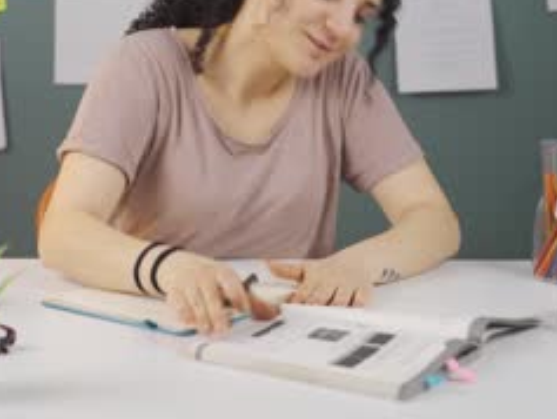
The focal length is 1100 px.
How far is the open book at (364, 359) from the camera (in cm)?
110.7
